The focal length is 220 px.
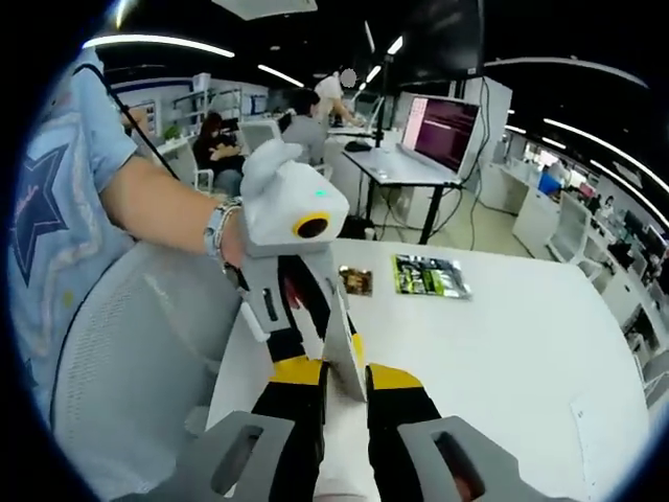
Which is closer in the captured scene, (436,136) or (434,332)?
(434,332)

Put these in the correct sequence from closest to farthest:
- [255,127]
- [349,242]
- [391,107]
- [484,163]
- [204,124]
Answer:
[349,242], [255,127], [204,124], [484,163], [391,107]

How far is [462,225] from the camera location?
233.5 centimetres

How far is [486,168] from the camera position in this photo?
2679 millimetres

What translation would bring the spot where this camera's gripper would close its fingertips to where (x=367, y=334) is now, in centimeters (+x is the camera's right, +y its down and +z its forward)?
(1.6, 4.8, 17.9)

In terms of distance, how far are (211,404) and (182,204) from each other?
242mm

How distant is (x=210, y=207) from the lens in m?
0.21

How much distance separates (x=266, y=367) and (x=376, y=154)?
68.3 centimetres

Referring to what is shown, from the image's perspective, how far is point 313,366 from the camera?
3.97 inches

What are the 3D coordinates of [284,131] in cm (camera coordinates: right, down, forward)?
(-40.5, -83.3, 118.7)

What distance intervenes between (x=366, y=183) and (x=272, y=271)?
1.68 metres

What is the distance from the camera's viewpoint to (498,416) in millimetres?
198

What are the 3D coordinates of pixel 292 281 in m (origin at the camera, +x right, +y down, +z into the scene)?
(-0.053, 0.018, 0.202)

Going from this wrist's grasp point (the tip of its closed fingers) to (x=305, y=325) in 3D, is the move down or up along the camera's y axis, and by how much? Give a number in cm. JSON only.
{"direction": "down", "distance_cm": 3.7}

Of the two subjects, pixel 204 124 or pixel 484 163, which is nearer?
pixel 204 124

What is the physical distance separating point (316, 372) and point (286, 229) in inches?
3.72

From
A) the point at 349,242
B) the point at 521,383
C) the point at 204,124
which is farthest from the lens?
the point at 204,124

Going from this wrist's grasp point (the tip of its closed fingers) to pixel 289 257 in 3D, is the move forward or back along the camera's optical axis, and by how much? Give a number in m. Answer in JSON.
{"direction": "forward", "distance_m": 0.061}

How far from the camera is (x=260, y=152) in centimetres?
12.9

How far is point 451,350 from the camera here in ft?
0.95

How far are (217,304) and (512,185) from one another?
12.341 feet

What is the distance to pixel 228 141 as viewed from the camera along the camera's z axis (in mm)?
1567

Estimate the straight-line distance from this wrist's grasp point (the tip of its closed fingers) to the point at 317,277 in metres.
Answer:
0.09

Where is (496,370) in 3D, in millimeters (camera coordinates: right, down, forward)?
(230, 169, 259)

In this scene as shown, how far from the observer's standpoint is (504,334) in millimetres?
314

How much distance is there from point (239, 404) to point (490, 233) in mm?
2837
